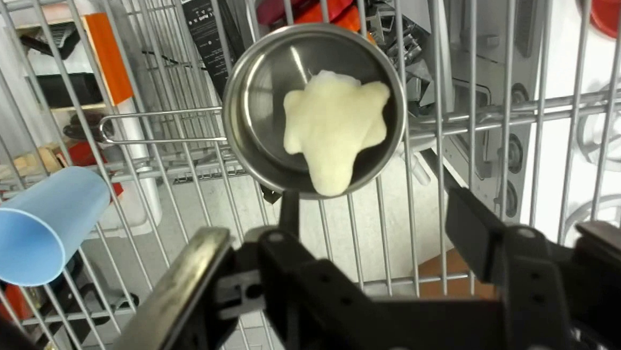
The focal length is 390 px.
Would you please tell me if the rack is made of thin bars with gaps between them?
Yes, the rack is made of thin bars with gaps between them.
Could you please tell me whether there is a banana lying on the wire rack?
No, there is no banana lying on the wire rack.
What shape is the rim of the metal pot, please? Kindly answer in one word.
Round
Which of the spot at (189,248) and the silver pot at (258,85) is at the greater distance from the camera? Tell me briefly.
The silver pot at (258,85), I'd say.
